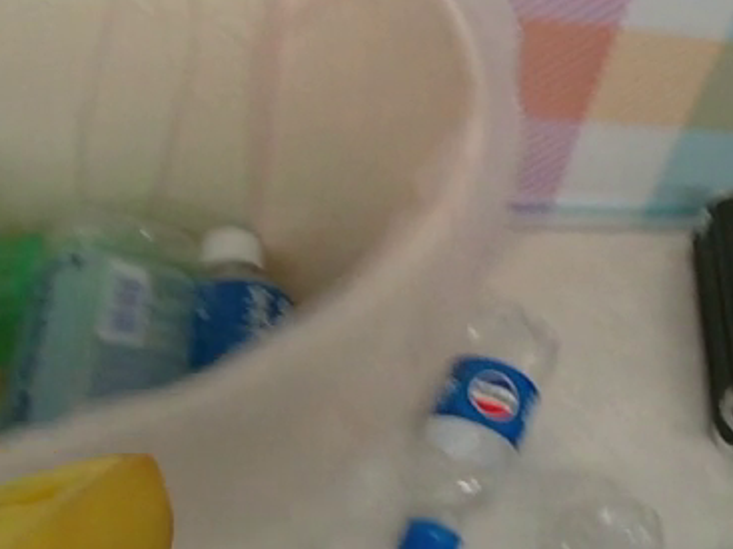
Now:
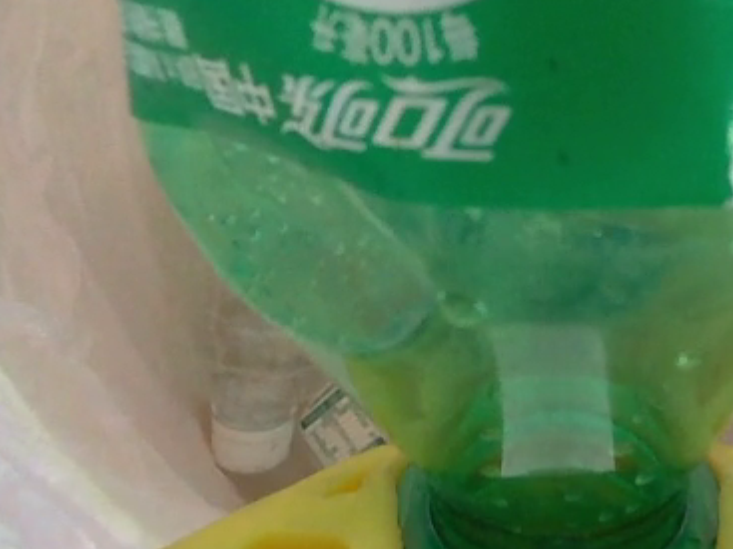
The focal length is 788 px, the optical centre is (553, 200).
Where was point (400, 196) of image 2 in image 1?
out of view
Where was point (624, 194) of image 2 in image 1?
out of view
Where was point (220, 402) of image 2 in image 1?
out of view
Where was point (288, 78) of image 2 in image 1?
out of view
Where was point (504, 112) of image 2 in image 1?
out of view
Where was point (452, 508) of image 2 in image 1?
on the gripper
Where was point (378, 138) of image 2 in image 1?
out of view
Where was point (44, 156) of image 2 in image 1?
out of view
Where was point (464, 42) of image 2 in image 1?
out of view
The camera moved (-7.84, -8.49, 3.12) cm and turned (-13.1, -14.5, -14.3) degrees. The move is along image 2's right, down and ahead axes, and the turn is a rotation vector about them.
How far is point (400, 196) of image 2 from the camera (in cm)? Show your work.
Match in image 1: out of view, so can't triangulate
Depth ≈ 5.6 cm
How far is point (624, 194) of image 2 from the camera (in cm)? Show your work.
Match in image 1: out of view, so can't triangulate
Depth ≈ 5.5 cm
